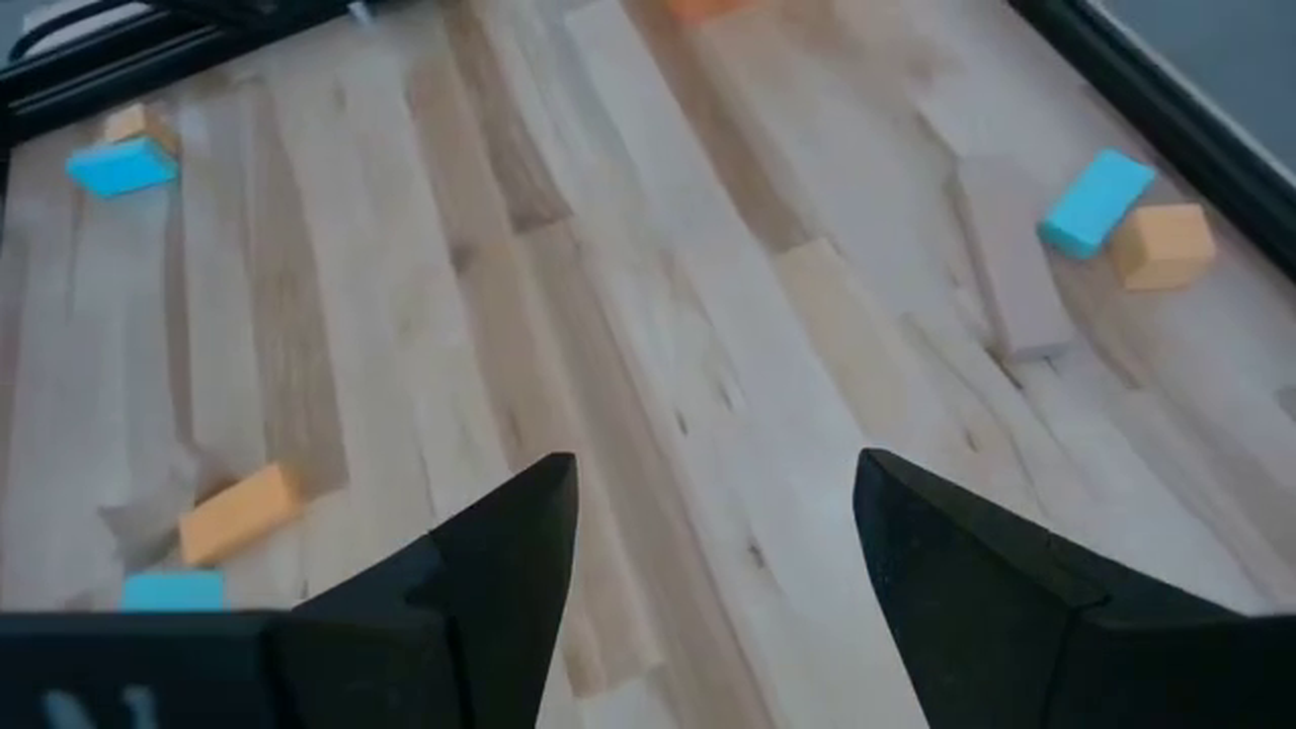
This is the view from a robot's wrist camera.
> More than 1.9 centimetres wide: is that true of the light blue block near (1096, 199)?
Yep
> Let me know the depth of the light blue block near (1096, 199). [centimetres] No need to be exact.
Roughly 35 centimetres from the viewpoint.
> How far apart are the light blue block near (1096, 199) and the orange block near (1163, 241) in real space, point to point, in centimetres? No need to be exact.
They're about 4 centimetres apart.
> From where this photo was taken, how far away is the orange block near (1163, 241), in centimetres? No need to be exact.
31 centimetres from the camera.
